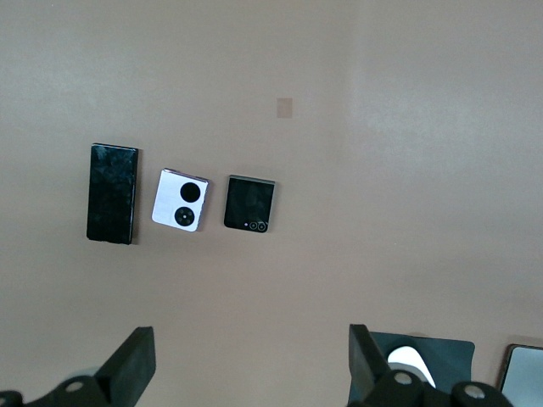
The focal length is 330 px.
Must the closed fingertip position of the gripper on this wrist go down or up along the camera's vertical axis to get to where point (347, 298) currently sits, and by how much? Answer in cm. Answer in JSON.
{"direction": "down", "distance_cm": 9.3}

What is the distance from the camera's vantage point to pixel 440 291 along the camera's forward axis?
1.812ft

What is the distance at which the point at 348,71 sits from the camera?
49.1 cm

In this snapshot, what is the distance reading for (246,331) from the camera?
0.568 meters

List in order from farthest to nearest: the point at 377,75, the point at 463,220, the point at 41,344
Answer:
the point at 41,344 → the point at 463,220 → the point at 377,75

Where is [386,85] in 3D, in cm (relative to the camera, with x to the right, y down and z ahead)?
(17.0, -18.4, 49.4)

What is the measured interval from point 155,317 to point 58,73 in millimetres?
418

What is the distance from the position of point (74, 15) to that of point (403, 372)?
0.603 meters

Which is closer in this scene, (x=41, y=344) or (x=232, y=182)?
(x=232, y=182)

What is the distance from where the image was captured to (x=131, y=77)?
1.624 feet

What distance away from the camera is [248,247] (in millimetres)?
543

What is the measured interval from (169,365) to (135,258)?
20.5 centimetres

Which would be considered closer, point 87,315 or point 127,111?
point 127,111

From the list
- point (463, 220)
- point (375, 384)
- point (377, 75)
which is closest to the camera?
point (375, 384)

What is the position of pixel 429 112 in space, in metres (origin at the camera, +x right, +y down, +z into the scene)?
(0.238, -0.145, 0.501)

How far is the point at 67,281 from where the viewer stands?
554 mm

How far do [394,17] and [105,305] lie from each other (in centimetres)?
65.1

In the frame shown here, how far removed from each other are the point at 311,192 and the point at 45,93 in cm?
43.8

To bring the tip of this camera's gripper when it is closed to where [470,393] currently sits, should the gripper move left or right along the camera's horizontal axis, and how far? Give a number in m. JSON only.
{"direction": "right", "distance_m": 0.067}

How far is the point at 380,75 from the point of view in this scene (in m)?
0.492

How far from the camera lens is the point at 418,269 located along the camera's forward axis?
0.546m

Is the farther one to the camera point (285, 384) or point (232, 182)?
point (285, 384)

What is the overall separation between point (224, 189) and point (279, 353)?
11.88 inches

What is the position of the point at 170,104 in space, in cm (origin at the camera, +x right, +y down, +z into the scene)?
(-15.8, -15.7, 50.3)

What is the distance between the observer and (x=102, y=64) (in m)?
0.491

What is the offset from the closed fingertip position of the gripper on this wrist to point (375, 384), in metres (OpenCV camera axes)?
(0.044, -0.004, -0.057)

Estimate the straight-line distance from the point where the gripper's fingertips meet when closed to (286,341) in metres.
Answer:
0.442
